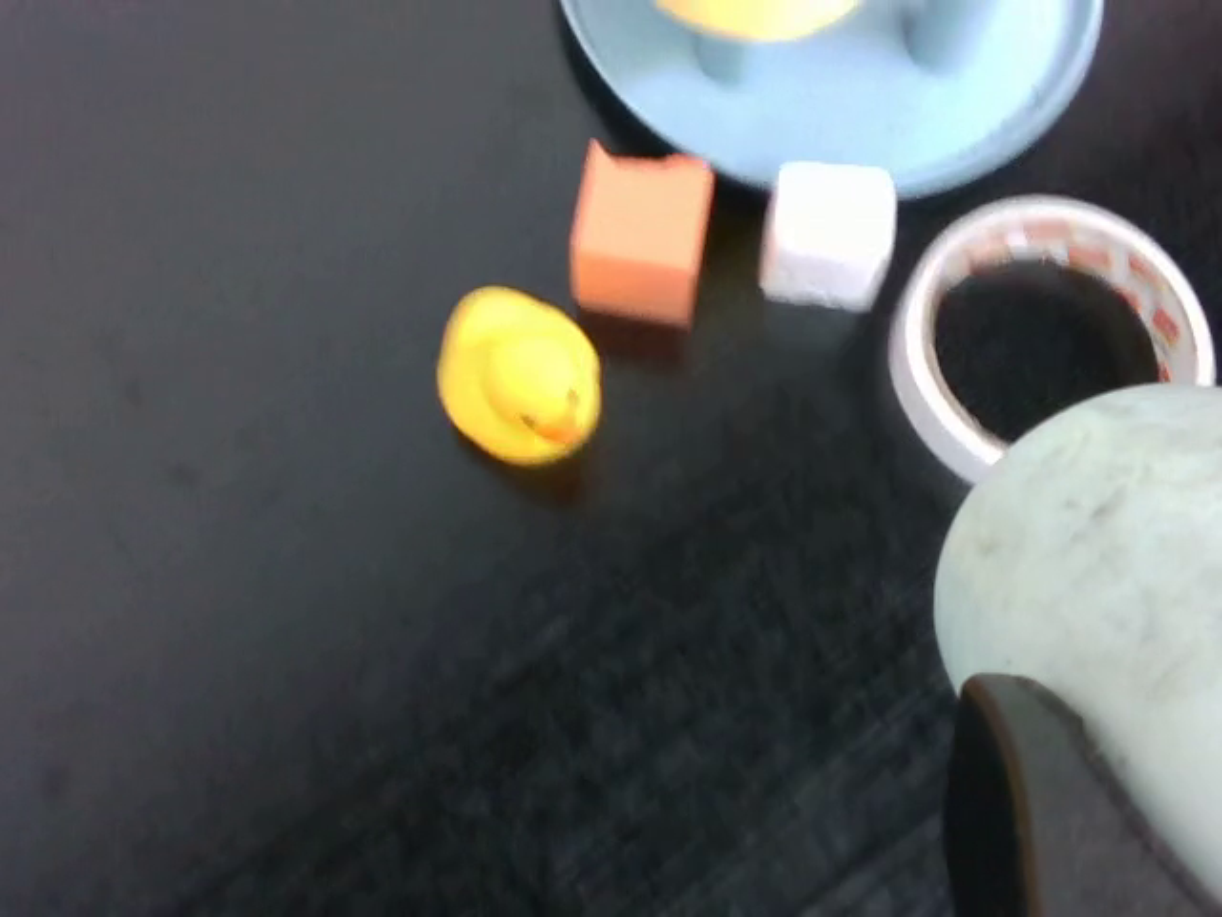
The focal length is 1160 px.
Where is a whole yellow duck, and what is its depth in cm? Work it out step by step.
Position in the image: (518, 375)
Opposite edges: (439, 359), (602, 400)
Size in pixels = sqrt((602 - 439)^2 + (400 - 359)^2) = 168 px
Physical size: about 4.9 cm
Distance from the camera = focal length * physical size / size in pixels = 1160 * 4.9 / 168 = 33.8 cm
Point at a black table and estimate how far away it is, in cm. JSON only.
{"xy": [249, 574], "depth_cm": 33.2}
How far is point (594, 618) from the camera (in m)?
0.333
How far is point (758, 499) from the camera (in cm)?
34.8
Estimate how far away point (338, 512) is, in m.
0.340
